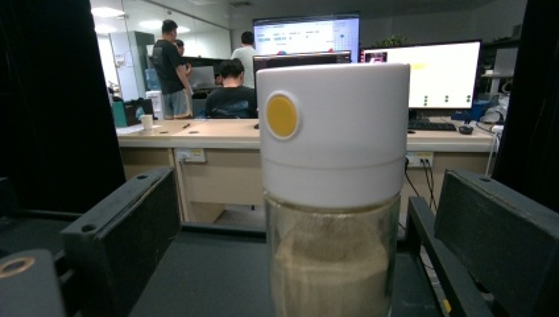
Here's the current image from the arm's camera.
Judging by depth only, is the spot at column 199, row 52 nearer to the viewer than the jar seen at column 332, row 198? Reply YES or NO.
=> NO.
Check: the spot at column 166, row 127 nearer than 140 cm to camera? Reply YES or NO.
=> NO.
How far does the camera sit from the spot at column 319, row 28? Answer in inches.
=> 128.5 in.
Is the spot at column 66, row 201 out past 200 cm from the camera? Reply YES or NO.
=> NO.
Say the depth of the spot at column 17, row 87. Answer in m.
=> 1.127 m.
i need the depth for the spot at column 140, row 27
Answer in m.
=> 4.351 m.
